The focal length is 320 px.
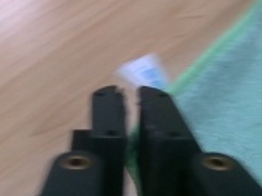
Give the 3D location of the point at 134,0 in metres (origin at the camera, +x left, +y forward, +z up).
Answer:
(-0.002, 0.267, 0.078)

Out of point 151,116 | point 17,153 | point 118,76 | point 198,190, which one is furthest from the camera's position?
point 118,76

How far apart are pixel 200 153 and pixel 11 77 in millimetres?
181

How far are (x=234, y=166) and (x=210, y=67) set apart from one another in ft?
0.533

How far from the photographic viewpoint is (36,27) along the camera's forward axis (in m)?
0.252

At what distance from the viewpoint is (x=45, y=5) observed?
0.265 meters

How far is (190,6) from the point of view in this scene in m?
0.263

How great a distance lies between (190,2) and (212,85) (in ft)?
0.262

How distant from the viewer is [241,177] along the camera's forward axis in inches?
2.86

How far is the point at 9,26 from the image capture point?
253 mm

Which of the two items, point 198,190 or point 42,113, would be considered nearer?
point 198,190

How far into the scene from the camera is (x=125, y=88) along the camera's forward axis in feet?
0.733

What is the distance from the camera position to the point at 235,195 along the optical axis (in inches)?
2.62

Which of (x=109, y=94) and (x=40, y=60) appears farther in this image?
(x=40, y=60)

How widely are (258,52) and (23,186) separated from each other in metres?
0.184

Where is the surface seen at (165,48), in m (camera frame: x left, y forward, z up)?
(-0.025, 0.241, 0.036)

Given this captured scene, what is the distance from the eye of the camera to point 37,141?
0.201 m
